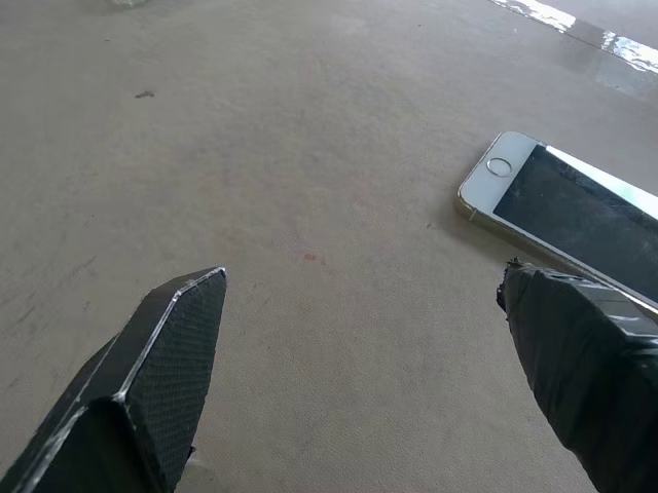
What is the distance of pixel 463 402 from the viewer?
0.119 metres

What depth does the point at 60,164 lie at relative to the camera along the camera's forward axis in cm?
16.3

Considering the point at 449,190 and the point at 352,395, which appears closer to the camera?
the point at 352,395

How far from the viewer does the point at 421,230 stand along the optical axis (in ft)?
0.513

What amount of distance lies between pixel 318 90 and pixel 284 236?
0.295 feet

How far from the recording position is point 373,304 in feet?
0.446

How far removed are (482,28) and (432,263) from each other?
0.181 metres

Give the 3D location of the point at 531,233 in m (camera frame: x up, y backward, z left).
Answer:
(0.005, -0.154, -0.079)

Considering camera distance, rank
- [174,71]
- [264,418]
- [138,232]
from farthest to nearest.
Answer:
[174,71] > [138,232] > [264,418]

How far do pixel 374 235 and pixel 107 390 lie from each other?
110 mm

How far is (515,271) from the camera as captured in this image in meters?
0.095

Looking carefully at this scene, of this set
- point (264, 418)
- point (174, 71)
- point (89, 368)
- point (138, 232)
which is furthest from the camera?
point (174, 71)

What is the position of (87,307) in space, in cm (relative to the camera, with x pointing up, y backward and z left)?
(-2.0, -12.9, 7.5)

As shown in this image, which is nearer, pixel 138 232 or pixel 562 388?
pixel 562 388

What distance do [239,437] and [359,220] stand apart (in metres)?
0.086

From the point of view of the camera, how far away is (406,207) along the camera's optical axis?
0.162 metres

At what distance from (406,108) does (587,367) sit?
0.507ft

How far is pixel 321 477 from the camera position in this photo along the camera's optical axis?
10.6cm

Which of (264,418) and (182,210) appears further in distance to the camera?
(182,210)

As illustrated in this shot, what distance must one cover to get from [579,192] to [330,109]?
0.377ft

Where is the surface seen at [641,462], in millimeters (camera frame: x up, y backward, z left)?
(-33, -60, -48)

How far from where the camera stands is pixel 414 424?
0.376 ft

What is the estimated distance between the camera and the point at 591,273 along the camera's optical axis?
14.7 centimetres
